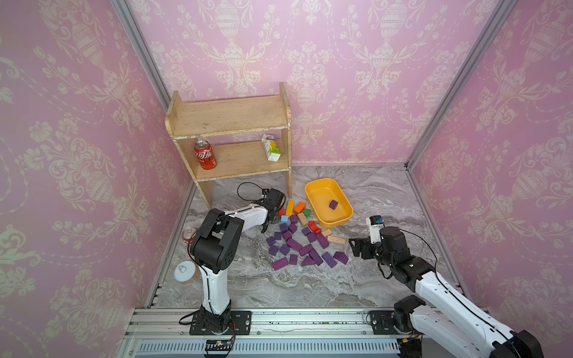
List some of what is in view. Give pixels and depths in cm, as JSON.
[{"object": "purple brick", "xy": [341, 257], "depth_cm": 88.0}, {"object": "purple brick", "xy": [331, 261], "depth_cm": 88.7}, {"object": "purple brick", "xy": [277, 265], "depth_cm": 88.1}, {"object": "purple triangle brick", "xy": [308, 261], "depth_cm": 87.1}, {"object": "white round lid object", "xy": [183, 271], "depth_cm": 81.3}, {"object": "orange brick", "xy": [301, 207], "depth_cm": 103.0}]
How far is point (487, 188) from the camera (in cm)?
78.4
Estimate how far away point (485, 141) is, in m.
0.786
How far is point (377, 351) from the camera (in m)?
0.709
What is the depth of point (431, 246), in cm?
93.3
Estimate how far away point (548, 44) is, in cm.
59.9
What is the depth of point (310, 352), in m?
0.707
